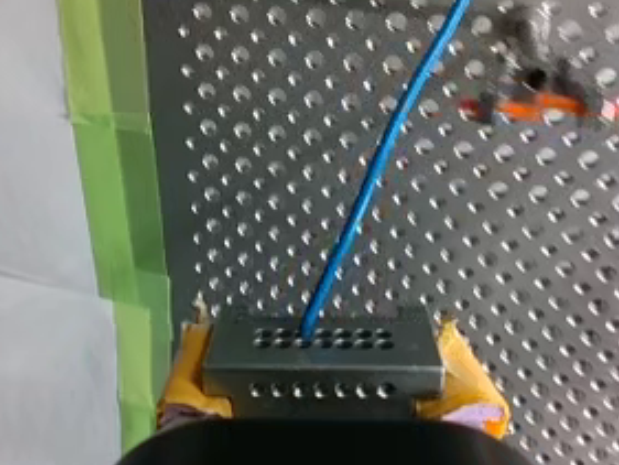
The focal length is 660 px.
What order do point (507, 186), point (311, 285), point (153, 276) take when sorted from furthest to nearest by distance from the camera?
1. point (153, 276)
2. point (311, 285)
3. point (507, 186)

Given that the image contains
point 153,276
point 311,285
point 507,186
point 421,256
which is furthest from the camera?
point 153,276

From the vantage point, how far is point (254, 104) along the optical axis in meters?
0.359

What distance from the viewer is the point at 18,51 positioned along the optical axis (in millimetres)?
383

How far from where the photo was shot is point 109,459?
50.7cm

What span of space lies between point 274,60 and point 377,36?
5.6 centimetres

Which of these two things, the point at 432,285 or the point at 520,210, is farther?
the point at 432,285

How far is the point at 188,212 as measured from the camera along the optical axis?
0.397 meters

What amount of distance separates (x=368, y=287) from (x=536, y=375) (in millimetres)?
109

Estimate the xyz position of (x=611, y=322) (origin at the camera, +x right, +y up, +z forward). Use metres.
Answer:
(0.165, -0.049, 0.361)

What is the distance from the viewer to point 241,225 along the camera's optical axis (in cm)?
39.1

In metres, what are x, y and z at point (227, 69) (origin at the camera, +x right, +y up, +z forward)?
(-0.043, 0.086, 0.355)

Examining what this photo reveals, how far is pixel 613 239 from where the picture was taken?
0.343 m

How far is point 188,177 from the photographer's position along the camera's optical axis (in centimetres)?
38.7

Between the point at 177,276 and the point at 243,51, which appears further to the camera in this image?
the point at 177,276

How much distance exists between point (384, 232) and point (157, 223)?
140 mm

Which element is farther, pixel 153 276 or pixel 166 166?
pixel 153 276

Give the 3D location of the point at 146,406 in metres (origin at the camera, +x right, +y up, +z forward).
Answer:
(-0.116, -0.124, 0.471)

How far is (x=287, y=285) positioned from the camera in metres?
0.400

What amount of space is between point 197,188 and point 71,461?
0.911ft

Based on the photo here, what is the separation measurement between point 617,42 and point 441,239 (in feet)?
0.415

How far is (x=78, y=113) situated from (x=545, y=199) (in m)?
0.264

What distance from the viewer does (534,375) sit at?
383 mm
